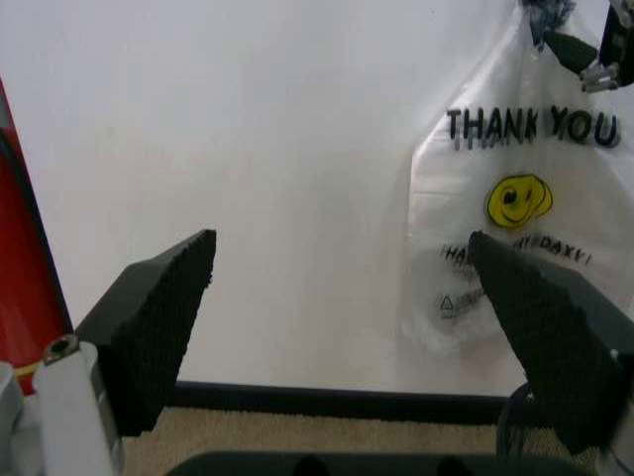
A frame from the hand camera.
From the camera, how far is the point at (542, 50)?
16.2 inches

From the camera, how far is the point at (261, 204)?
20.5 inches

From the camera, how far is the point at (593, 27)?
16.4 inches

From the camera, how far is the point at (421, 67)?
17.5 inches

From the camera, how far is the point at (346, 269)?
21.2 inches

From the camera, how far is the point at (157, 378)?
3.3 inches

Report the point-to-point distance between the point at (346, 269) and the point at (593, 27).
16.2 inches

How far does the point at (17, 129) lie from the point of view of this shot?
20.4 inches

